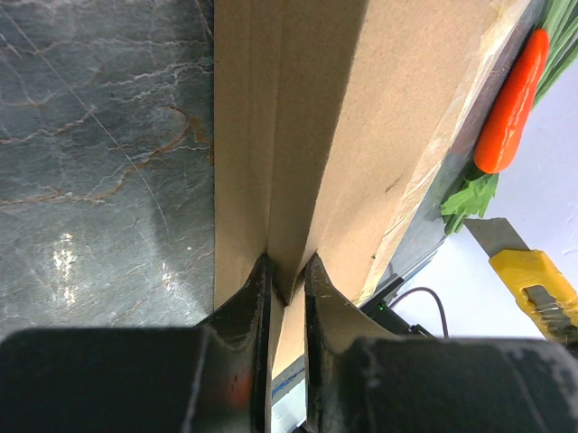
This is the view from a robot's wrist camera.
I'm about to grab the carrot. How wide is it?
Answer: 3.6 centimeters
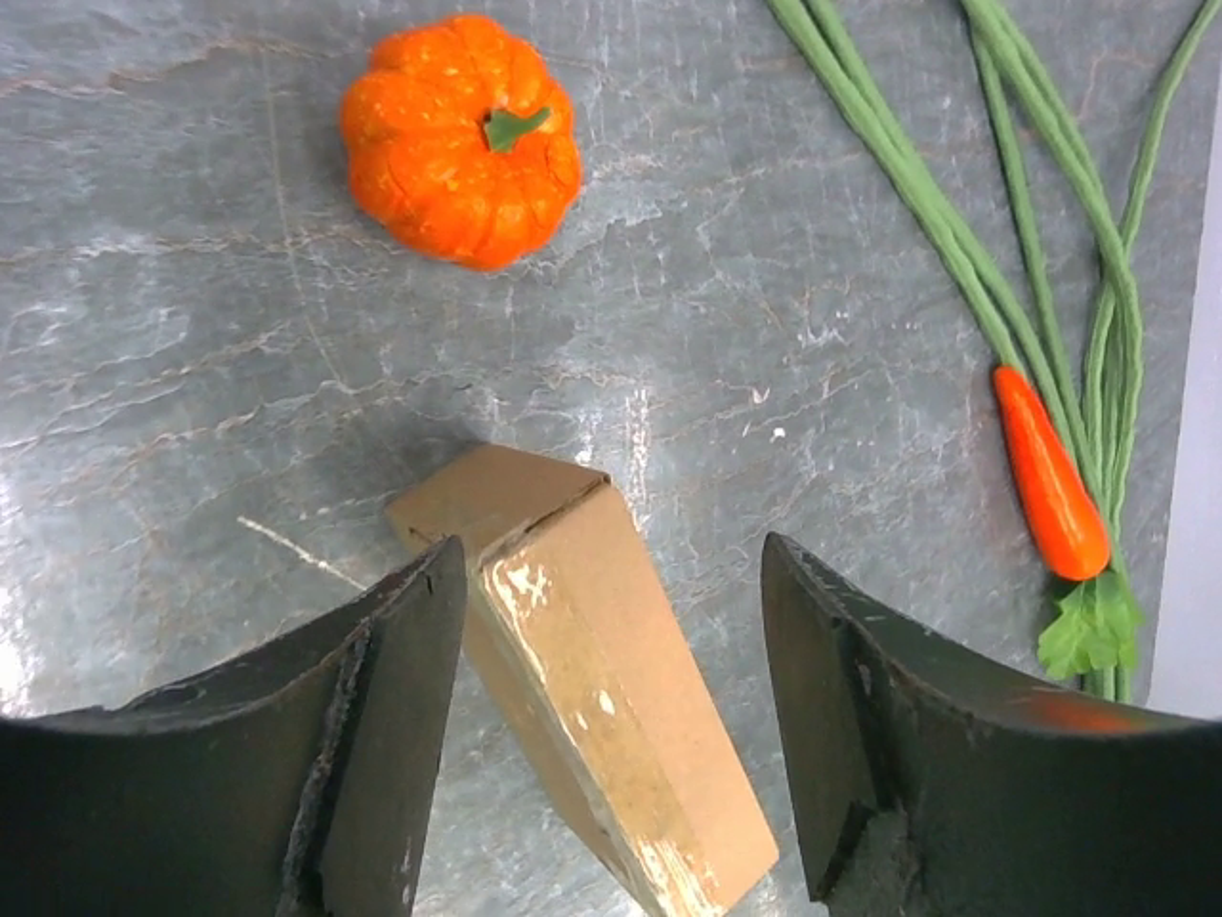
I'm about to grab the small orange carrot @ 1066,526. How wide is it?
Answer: 3.7 centimeters
